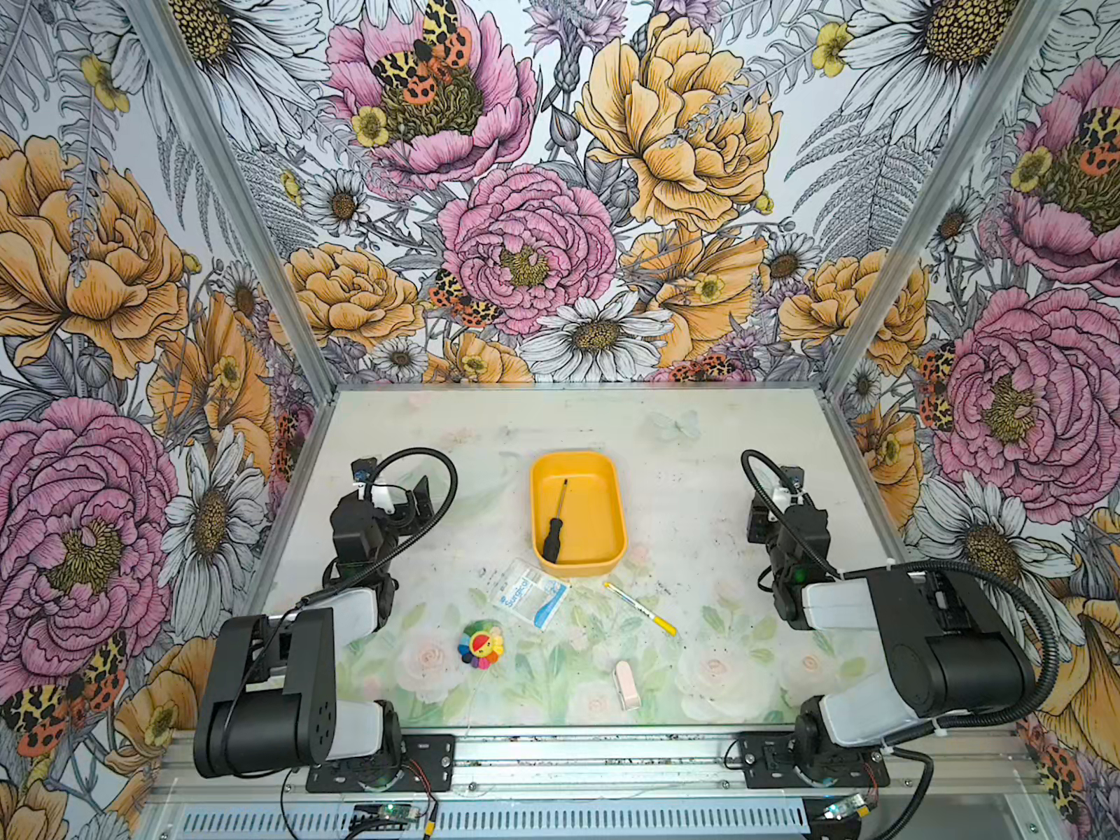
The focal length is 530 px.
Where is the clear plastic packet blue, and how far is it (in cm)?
(529, 593), 91.4 cm
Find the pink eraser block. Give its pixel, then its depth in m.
(630, 694), 0.791 m
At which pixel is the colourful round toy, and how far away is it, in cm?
(481, 644), 84.9 cm
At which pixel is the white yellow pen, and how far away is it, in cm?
(662, 623), 88.6 cm
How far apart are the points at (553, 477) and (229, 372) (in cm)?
61.0
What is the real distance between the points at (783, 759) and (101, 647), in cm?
90.8
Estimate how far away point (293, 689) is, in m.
0.444
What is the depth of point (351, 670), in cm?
83.9
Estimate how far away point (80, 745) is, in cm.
63.0
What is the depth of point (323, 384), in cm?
124.1
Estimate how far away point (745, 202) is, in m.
0.948
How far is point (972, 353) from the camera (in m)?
0.863
